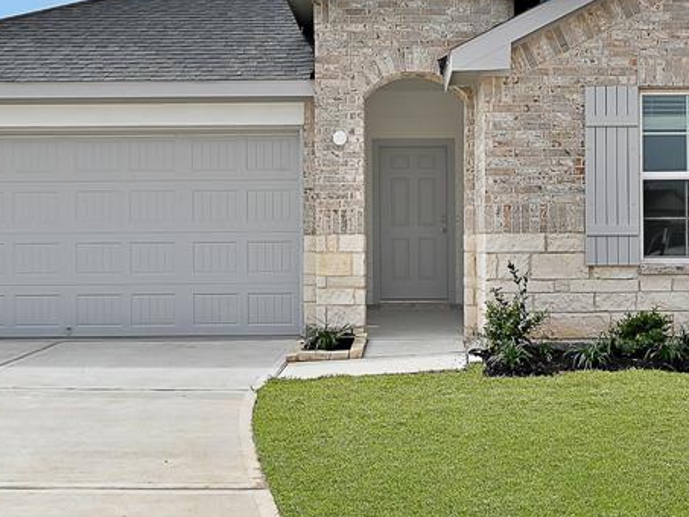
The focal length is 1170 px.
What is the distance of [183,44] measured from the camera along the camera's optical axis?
1432cm

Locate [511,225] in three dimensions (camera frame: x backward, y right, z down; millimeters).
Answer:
(-11465, 1650, -324)

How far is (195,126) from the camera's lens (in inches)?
537

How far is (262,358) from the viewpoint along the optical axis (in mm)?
12266

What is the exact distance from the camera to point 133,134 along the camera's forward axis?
13.9 meters

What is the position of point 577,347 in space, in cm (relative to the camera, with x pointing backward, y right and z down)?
(-1130, 225, 86)

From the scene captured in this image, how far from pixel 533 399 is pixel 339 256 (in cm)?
435

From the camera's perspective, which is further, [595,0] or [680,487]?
[595,0]

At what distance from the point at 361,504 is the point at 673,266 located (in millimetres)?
5885

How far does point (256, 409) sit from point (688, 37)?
5.59 metres

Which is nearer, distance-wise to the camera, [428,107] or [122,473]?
[122,473]

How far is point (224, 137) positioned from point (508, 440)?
6.88 meters

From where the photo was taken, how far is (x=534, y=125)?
37.4 feet

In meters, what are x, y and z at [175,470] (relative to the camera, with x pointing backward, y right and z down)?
(-7.58, -1.07, 1.34)

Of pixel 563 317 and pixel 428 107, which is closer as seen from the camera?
pixel 563 317

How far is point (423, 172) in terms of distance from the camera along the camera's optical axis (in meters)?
16.6

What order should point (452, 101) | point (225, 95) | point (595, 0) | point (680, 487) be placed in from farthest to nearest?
point (452, 101) > point (225, 95) > point (595, 0) > point (680, 487)

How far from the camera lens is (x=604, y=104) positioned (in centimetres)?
1118

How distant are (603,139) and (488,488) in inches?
211

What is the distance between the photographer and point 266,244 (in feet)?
45.1

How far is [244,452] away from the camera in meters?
7.99

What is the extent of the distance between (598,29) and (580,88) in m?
0.61

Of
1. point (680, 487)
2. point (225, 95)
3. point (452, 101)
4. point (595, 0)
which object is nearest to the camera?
point (680, 487)
